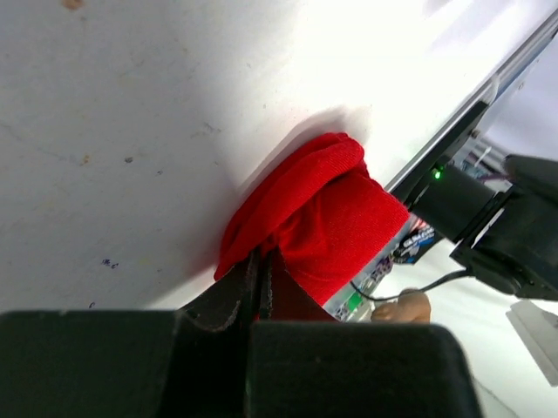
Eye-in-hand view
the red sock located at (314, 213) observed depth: 13.7 cm.
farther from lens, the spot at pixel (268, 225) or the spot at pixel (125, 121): The spot at pixel (268, 225).
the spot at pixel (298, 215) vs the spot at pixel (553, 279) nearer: The spot at pixel (298, 215).
